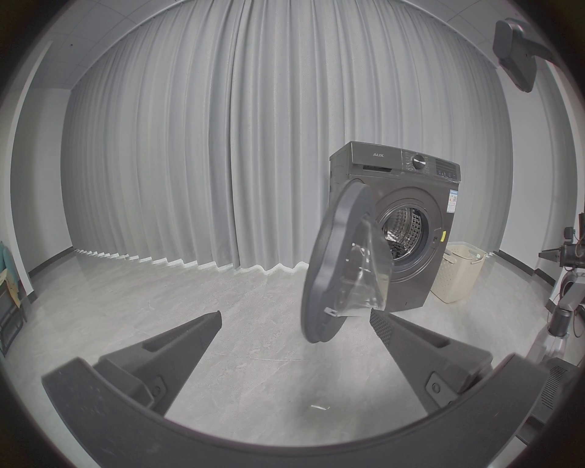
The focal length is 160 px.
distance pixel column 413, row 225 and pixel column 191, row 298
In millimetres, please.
1393 mm.
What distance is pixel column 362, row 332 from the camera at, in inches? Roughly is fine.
26 in.
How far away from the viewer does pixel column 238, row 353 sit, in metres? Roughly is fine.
0.57 m.
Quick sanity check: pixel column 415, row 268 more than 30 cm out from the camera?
Yes.
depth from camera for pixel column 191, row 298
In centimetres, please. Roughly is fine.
88 cm.
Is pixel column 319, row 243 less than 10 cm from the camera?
No.
